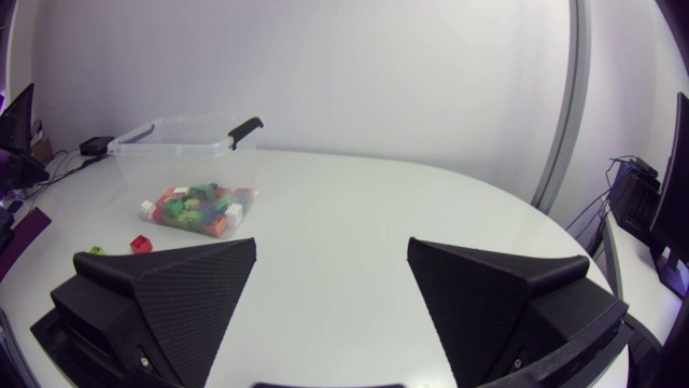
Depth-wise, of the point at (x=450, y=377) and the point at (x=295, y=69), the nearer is the point at (x=450, y=377).
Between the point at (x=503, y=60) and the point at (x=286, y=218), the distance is seventy-seven centimetres.
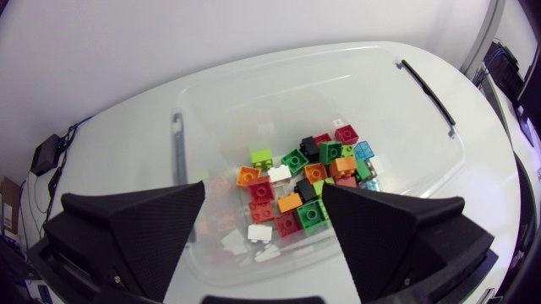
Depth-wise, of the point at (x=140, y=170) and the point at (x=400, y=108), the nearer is the point at (x=400, y=108).
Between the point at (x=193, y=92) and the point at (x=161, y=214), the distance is fifteen centimetres.
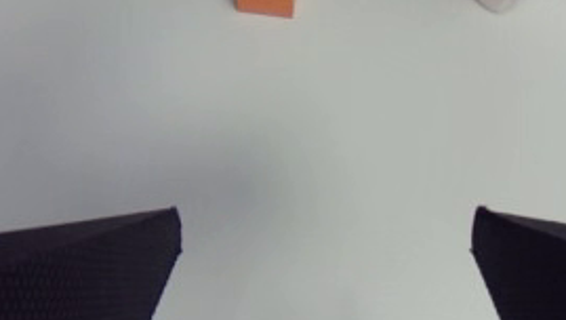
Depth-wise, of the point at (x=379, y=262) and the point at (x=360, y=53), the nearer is the point at (x=379, y=262).
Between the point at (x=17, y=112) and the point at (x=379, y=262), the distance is twenty-one centimetres.
